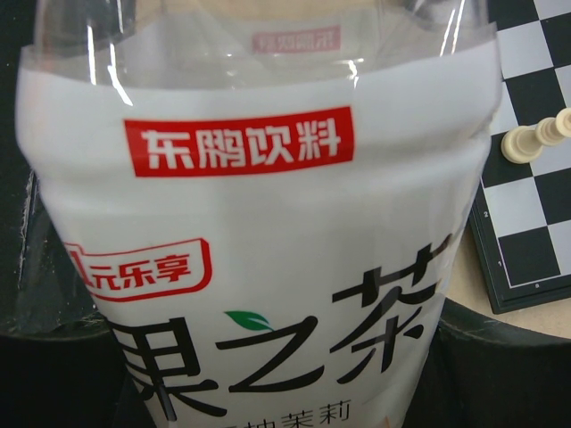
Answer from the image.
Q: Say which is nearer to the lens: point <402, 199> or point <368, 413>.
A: Point <402, 199>
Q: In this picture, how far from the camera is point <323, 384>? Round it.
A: About 6 centimeters
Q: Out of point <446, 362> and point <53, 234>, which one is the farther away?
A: Point <53, 234>
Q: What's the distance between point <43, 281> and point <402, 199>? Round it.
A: About 31 centimeters
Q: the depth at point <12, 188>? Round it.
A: About 28 centimeters
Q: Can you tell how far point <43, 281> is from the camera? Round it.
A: About 27 centimeters
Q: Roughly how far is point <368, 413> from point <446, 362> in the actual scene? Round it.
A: About 2 centimeters
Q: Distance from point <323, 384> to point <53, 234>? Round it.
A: About 29 centimeters
